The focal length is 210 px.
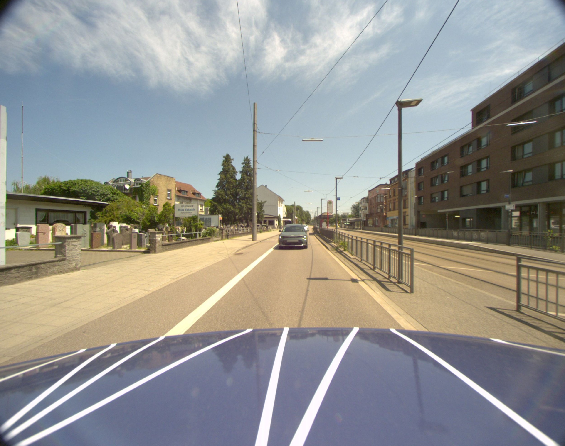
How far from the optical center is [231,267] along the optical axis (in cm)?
823

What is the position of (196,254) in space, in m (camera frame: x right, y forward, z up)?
(-4.47, 10.85, -1.65)

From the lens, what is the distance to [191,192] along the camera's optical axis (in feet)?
178

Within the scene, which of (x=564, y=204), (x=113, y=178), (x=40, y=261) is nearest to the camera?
(x=40, y=261)

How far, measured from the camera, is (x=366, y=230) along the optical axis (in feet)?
147

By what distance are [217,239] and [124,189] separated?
36610 mm

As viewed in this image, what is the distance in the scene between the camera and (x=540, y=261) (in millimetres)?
8828

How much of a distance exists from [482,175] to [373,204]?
47.7 metres

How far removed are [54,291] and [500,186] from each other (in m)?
36.4

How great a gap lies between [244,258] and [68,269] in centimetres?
611

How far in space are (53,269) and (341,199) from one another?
13783 millimetres

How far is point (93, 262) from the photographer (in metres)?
8.34

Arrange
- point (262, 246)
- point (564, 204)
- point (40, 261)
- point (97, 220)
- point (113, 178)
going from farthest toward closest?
1. point (113, 178)
2. point (564, 204)
3. point (97, 220)
4. point (262, 246)
5. point (40, 261)

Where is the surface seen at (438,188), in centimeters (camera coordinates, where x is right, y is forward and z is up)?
(2709, 3518, 594)

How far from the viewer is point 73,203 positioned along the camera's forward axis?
1571 centimetres

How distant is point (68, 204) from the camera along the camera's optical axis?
16047mm

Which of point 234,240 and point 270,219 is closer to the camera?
point 234,240

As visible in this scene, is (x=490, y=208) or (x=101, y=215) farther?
(x=490, y=208)

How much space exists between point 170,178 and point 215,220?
118ft

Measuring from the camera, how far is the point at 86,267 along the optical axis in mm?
7604

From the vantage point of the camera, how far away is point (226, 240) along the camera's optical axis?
18.5m

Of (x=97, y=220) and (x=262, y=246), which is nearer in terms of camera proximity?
(x=262, y=246)

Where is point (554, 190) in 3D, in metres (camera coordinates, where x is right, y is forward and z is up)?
(24.62, 18.19, 2.95)
